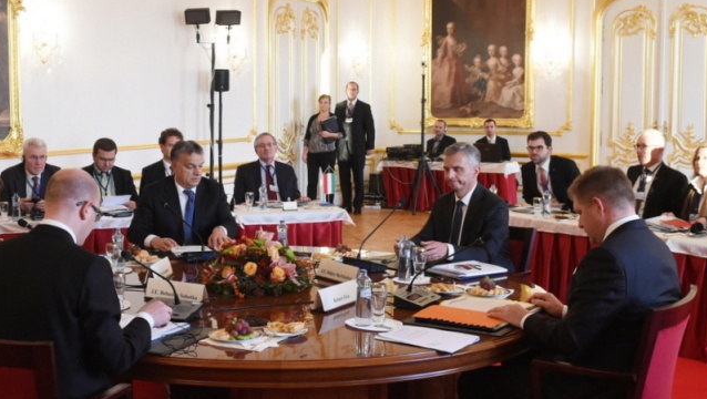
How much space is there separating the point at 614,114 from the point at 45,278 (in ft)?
33.1

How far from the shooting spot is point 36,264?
2616 mm

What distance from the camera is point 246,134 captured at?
10530mm

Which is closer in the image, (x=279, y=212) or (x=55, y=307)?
(x=55, y=307)

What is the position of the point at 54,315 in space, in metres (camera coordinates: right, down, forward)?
(-0.88, 0.34, 2.59)

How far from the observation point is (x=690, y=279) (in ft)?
18.3

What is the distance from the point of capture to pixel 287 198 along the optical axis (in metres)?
7.37

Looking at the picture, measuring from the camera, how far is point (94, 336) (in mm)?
2614

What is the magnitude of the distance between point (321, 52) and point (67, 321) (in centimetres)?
975

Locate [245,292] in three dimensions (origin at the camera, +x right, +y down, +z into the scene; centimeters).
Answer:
(-44, 37, 359)

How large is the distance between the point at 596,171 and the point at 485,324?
0.68 meters

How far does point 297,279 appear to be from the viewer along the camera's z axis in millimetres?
3694

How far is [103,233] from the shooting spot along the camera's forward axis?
20.5 feet

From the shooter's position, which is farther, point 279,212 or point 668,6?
point 668,6

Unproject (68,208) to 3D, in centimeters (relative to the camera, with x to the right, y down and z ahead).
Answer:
(-89, 3, 273)

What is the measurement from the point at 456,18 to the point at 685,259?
7.76 m

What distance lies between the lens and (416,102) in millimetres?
13127

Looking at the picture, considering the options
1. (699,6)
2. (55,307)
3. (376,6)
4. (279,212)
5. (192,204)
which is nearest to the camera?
(55,307)

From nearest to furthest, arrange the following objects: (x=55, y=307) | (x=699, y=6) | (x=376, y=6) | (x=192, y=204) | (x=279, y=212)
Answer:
(x=55, y=307) → (x=192, y=204) → (x=279, y=212) → (x=699, y=6) → (x=376, y=6)

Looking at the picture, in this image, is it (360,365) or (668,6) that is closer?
(360,365)

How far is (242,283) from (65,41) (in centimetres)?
542

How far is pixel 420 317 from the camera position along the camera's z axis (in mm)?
3261

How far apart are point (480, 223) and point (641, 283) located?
177 cm
